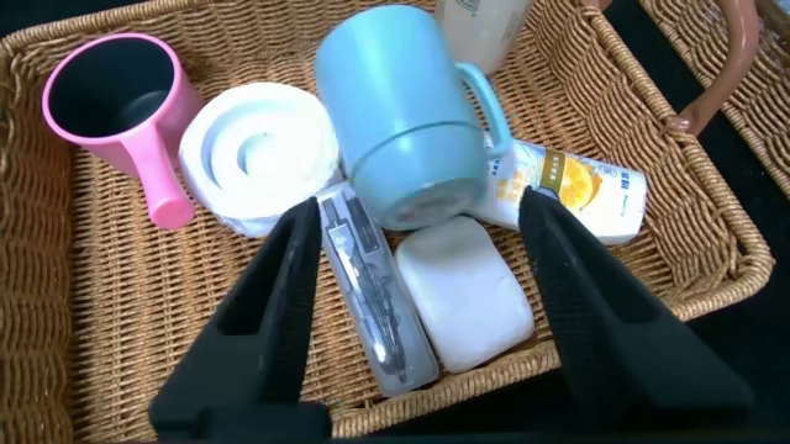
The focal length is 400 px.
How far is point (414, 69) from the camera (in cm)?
16.5
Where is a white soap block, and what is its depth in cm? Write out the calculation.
Location: (462, 283)
Edge pixels: (419, 312), (508, 267)
Size in pixels = √((508 − 419)² + (312 − 267)²) = 100 px
Physical size ≈ 5.8 cm
Distance from the camera = focal length × physical size / size in pixels = 400 × 5.8 / 100 = 23.2 cm
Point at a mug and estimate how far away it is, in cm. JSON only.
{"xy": [121, 100], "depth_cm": 29.5}
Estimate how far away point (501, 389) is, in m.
0.240
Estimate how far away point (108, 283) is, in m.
0.263
